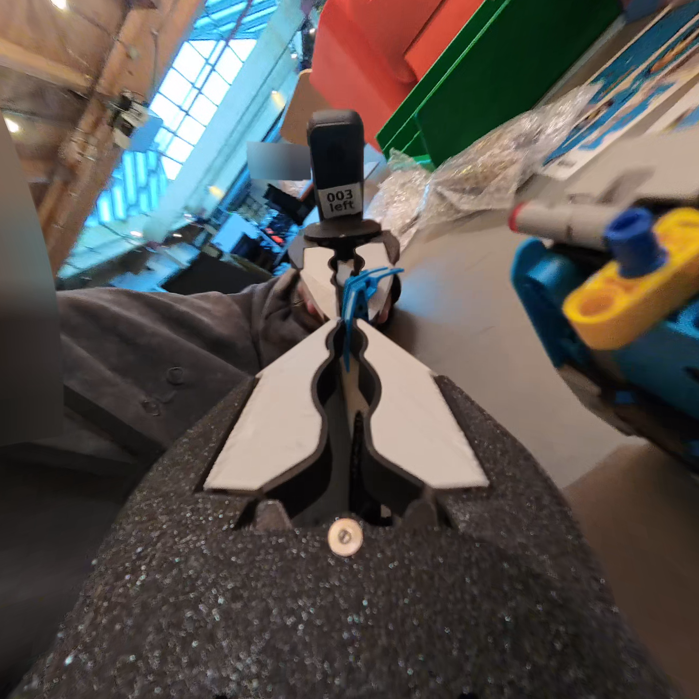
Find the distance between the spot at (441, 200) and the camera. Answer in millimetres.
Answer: 326mm
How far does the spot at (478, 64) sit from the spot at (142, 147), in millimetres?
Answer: 4976mm
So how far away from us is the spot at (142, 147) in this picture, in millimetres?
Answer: 3756mm
